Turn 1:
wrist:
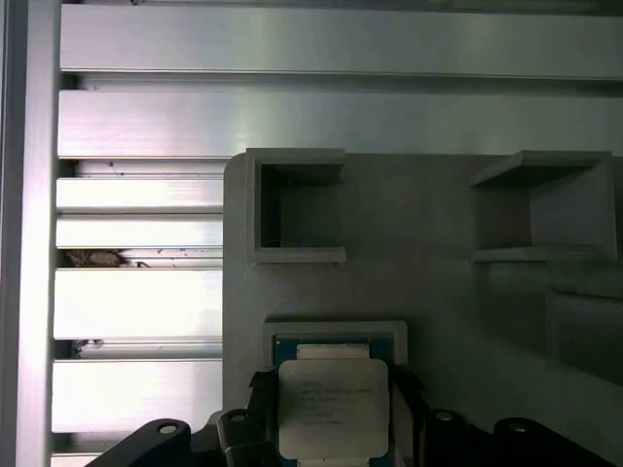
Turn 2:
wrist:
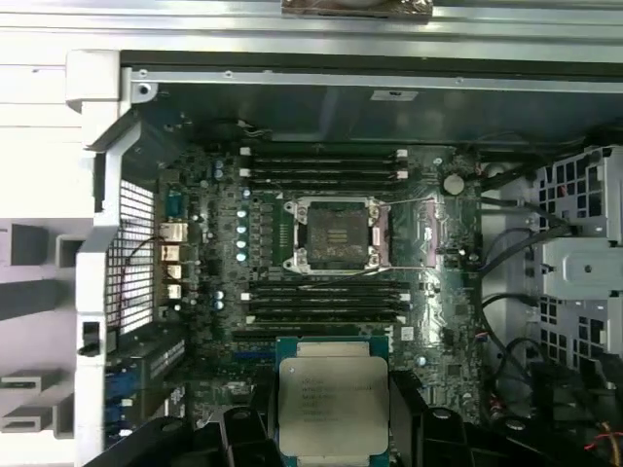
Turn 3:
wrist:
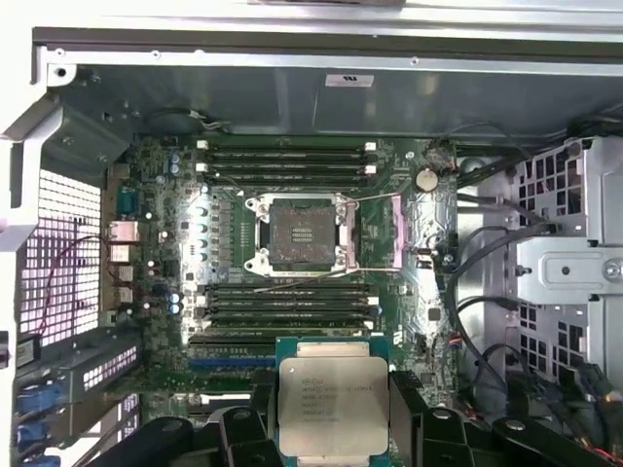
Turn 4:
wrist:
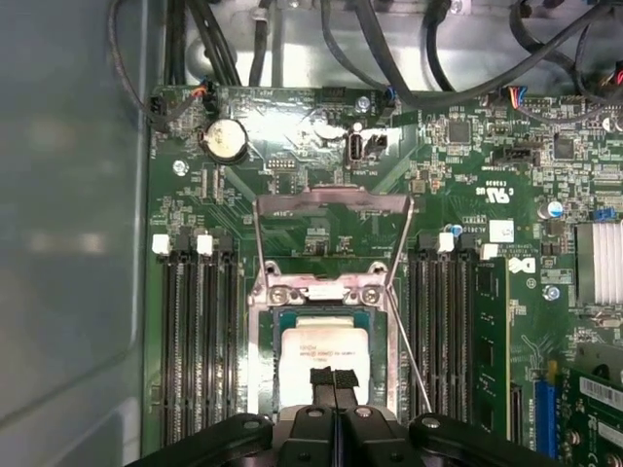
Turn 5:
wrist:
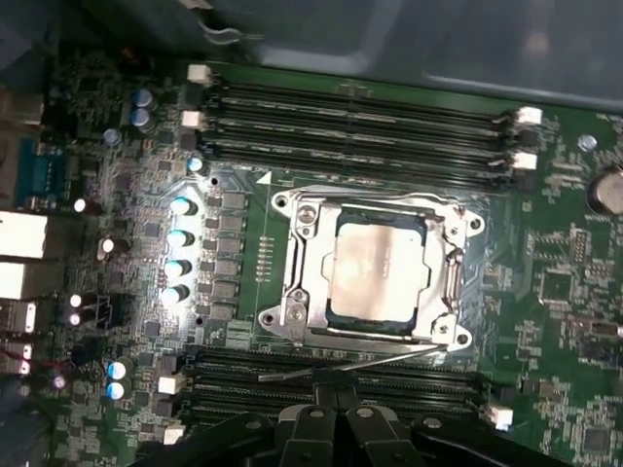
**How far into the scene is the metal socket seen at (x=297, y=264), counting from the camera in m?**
Roughly 0.18 metres from the viewpoint.

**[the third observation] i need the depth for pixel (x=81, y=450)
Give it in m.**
I'd estimate 0.25 metres.

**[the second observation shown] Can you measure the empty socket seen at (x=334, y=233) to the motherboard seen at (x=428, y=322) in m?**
approx 0.13 metres

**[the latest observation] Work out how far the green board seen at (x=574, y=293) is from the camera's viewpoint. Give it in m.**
About 0.19 metres from the camera.

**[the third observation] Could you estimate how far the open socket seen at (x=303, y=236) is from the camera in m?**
Around 0.35 metres.

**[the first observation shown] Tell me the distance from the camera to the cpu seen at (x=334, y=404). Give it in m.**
Roughly 0.14 metres from the viewpoint.

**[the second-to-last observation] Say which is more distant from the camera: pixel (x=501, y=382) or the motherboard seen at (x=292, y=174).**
That's the motherboard seen at (x=292, y=174).

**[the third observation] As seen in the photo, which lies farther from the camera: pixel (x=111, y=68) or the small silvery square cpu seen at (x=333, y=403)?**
It would be pixel (x=111, y=68).

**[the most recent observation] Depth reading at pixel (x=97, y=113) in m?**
Around 0.18 metres.

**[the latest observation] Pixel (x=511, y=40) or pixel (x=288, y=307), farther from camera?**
Pixel (x=288, y=307) is the more distant one.

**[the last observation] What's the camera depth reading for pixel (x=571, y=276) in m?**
I'd say 0.19 metres.

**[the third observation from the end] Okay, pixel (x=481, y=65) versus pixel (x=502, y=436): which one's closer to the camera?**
I'd say pixel (x=502, y=436).

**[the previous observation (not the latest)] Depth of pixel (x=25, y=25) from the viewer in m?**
Its depth is about 0.11 metres.

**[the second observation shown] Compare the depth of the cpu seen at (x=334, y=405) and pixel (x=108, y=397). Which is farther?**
Probably pixel (x=108, y=397).

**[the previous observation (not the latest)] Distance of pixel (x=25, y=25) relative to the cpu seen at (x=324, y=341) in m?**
Estimated: 0.17 metres.

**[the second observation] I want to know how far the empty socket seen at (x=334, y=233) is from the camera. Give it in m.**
0.37 metres from the camera.

